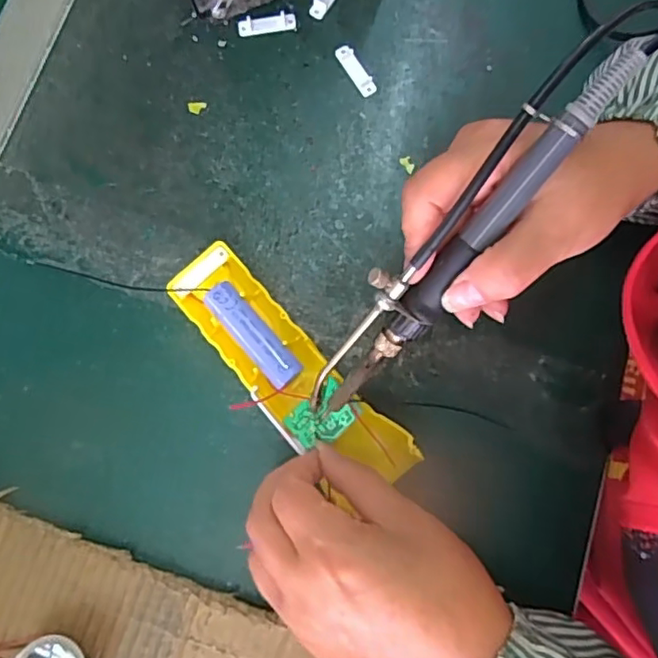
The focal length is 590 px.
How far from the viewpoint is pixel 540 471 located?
0.339 metres

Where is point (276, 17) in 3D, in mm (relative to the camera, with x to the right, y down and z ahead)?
(-34, -203, 355)

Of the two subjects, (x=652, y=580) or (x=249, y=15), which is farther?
(x=249, y=15)

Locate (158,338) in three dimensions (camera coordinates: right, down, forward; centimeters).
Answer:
(-9.8, 0.2, 34.7)

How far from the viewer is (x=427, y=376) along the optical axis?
0.344 m

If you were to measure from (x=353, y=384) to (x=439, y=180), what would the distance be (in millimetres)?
108

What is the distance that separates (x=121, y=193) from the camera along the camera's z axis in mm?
352

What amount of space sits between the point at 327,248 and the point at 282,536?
0.520ft

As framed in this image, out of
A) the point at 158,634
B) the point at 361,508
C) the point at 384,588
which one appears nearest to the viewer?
the point at 384,588

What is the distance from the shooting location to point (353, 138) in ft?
1.161

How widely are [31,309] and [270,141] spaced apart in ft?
0.569

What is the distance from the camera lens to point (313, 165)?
1.155ft

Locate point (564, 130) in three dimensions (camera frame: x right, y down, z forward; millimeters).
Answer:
(90, -77, 217)

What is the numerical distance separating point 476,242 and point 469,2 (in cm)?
21.3

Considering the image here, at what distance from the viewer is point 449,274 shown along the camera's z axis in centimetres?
25.1

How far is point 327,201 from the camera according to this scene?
35.1 centimetres

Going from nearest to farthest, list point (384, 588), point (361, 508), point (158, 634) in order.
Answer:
point (384, 588) < point (361, 508) < point (158, 634)

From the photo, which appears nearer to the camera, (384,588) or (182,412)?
(384,588)

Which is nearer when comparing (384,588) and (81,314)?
(384,588)

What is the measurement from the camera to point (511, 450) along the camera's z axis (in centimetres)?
33.8

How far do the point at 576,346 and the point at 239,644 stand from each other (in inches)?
9.40

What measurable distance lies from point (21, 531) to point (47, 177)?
200 mm

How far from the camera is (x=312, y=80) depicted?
35.5 cm
